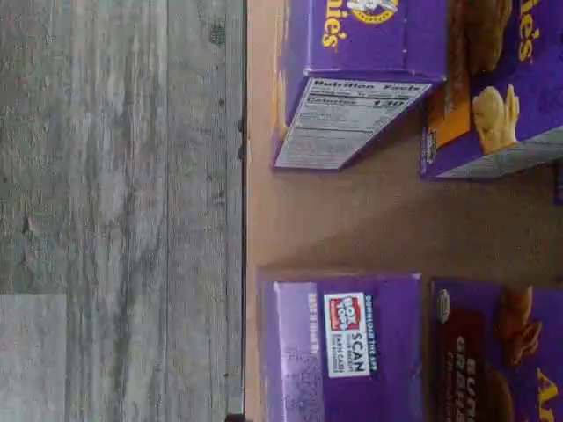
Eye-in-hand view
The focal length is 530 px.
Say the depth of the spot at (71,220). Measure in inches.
approx. 16.8 in

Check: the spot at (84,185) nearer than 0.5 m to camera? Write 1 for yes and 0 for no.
1

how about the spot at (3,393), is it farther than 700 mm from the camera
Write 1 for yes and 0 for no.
0

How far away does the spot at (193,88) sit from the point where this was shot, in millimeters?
approx. 441 mm

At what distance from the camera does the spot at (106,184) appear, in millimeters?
approx. 431 mm

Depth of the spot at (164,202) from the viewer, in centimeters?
approx. 43.4 cm

